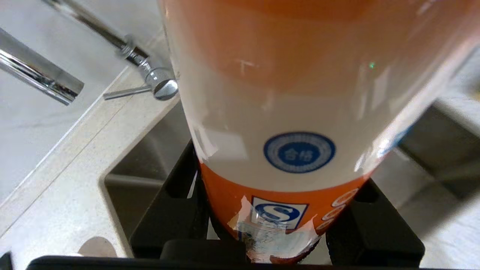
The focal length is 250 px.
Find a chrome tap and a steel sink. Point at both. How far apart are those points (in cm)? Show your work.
Chrome tap: at (37, 79), depth ≈ 18.4 cm
Steel sink: at (150, 153), depth ≈ 53.3 cm
Difference across the image ≈ 9.1 cm
Depth difference = 53.3 − 18.4 = 34.9 cm
Straight-line distance = √(difference across the image² + depth difference²) = √(9.1² + 34.9²) = 36.1 cm
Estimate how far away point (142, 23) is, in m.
0.436
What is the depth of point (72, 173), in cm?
52.6
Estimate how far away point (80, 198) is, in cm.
49.9
